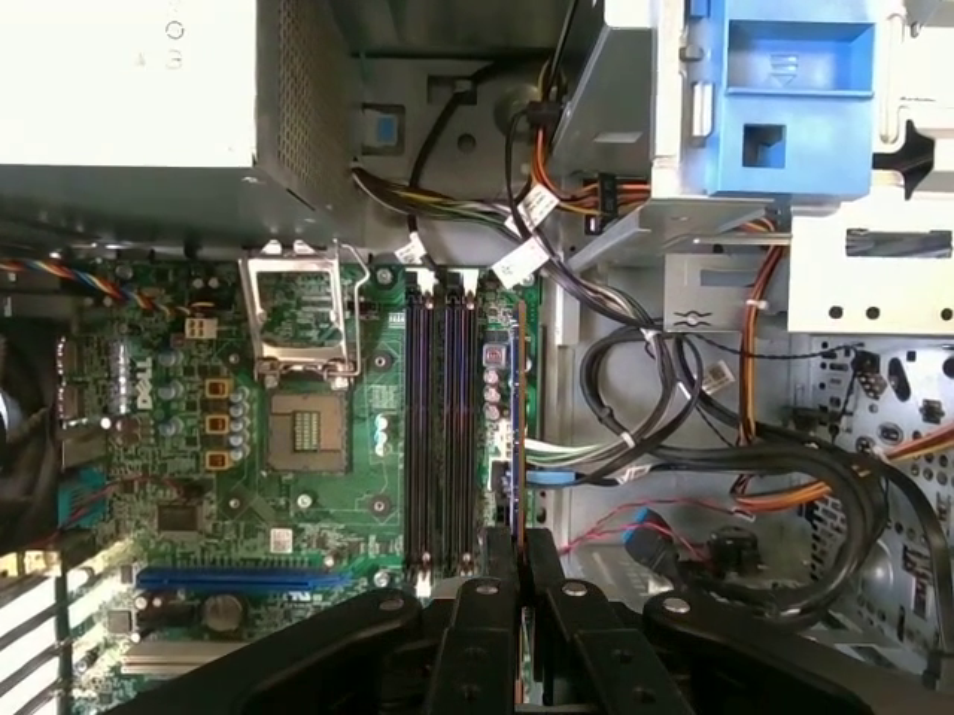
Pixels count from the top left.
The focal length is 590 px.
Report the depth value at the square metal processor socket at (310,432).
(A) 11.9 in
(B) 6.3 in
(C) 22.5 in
A
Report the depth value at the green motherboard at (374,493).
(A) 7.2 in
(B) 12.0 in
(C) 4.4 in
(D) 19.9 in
B
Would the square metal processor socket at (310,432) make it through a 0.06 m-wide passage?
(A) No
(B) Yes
B
